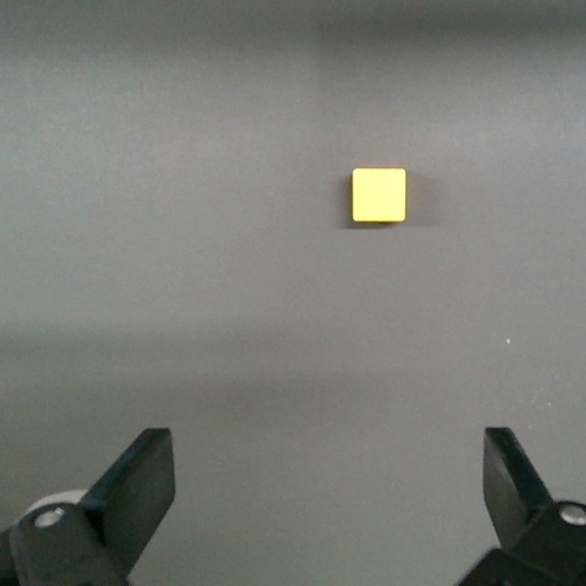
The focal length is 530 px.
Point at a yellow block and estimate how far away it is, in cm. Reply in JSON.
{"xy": [378, 188], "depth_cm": 50.8}
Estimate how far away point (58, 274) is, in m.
0.584
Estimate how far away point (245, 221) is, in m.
0.566
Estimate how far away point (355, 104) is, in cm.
54.3
